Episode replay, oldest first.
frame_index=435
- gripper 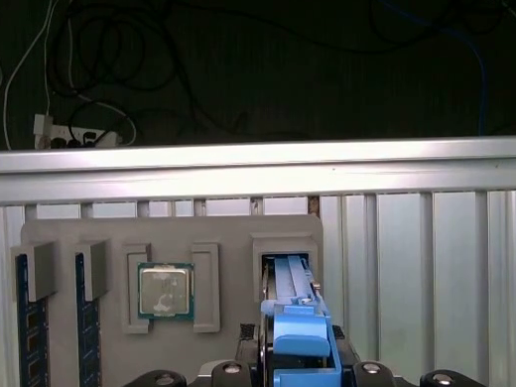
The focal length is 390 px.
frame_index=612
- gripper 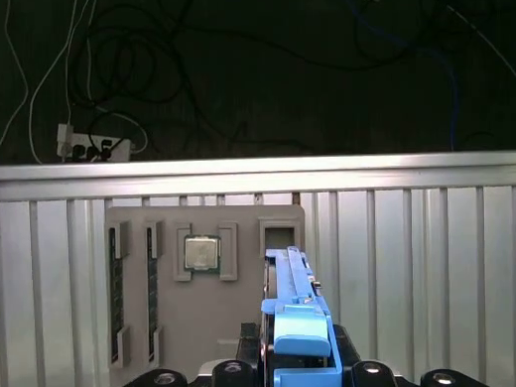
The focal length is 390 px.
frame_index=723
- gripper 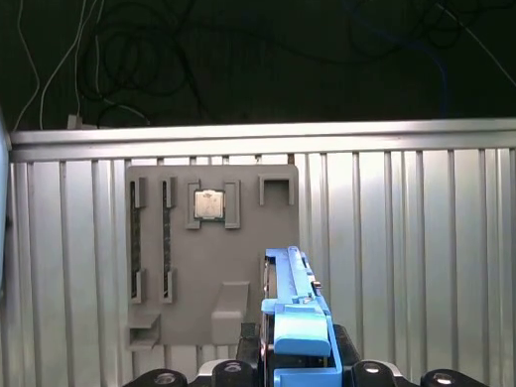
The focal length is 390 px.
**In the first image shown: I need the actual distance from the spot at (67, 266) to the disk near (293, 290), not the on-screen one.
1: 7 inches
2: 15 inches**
1

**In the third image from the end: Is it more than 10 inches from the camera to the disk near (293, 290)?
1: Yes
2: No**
2

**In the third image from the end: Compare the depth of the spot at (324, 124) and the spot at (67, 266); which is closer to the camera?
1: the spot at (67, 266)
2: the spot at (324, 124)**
1

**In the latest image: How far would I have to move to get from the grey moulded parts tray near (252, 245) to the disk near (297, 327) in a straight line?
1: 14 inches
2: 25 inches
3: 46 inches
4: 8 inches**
1

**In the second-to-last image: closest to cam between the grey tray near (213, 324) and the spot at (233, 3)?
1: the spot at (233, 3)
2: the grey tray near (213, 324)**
2

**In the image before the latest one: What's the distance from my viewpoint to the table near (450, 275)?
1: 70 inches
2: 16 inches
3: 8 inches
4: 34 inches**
2

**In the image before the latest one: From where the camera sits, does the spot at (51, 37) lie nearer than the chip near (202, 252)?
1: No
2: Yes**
1

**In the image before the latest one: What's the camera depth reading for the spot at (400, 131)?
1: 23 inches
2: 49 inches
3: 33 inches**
2

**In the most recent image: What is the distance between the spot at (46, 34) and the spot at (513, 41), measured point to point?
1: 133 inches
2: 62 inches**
2

